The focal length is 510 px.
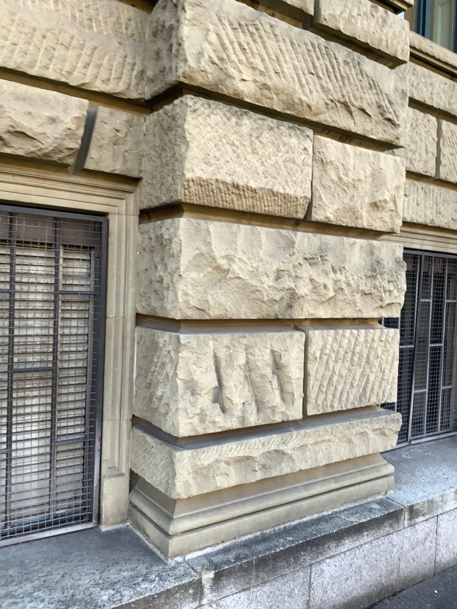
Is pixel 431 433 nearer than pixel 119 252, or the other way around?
pixel 119 252

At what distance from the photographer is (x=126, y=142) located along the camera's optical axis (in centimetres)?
241

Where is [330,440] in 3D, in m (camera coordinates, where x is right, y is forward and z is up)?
(0.55, 2.71, -0.76)

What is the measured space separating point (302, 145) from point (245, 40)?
55 cm

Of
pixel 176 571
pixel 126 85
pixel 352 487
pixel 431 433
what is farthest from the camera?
pixel 431 433

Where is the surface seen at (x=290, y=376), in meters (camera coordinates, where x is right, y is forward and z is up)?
(0.32, 2.56, -0.39)

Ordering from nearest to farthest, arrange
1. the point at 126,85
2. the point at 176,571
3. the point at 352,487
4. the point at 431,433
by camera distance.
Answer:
1. the point at 176,571
2. the point at 126,85
3. the point at 352,487
4. the point at 431,433

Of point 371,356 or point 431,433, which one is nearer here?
point 371,356

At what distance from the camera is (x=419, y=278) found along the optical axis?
3988 millimetres

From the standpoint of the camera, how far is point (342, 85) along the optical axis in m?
2.69

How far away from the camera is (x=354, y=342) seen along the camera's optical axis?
112 inches

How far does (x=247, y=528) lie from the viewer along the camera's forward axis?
2463mm

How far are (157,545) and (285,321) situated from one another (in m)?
1.19

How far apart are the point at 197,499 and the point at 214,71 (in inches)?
76.1

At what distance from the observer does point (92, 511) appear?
2576 millimetres

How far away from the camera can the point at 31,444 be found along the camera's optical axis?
2459 millimetres

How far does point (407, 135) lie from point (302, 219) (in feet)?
5.06

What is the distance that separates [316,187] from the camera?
2615mm

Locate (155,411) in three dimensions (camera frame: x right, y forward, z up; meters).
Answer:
(-0.33, 2.32, -0.52)

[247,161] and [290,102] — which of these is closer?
[247,161]

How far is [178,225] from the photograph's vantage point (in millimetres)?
2229

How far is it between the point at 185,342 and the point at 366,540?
156 centimetres

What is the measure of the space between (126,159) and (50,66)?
0.50 m
